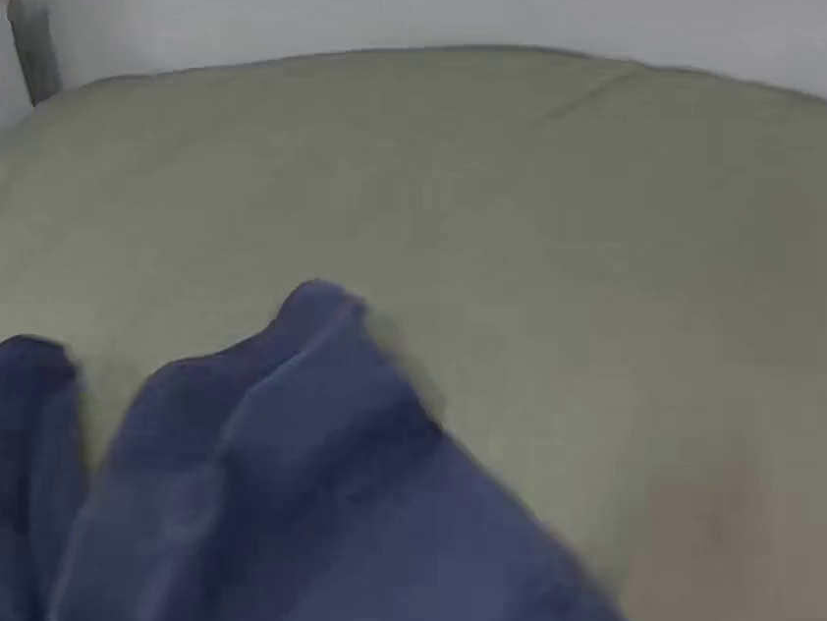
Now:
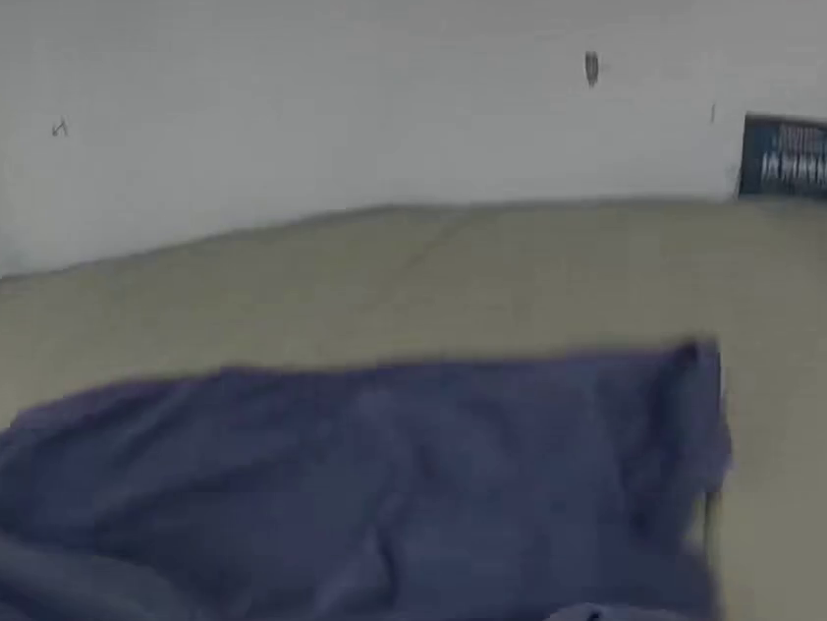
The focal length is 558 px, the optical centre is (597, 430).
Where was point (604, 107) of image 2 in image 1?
[798, 3]
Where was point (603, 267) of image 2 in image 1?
[799, 141]
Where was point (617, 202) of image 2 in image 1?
[797, 96]
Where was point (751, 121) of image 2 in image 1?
out of view
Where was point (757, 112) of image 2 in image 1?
out of view
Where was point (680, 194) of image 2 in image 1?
out of view
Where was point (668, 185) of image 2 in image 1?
out of view
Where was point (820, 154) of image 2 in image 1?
out of view
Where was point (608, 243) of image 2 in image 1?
[799, 123]
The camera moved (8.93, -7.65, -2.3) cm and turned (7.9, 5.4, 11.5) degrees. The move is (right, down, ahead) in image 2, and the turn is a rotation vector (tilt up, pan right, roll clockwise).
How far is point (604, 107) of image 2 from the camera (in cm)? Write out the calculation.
Match in image 1: (798, 3)
Lens distortion: too large to triangulate
Depth ≈ 69.7 cm
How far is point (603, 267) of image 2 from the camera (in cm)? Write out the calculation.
Match in image 1: (799, 141)
Lens distortion: too large to triangulate
Depth ≈ 54.0 cm
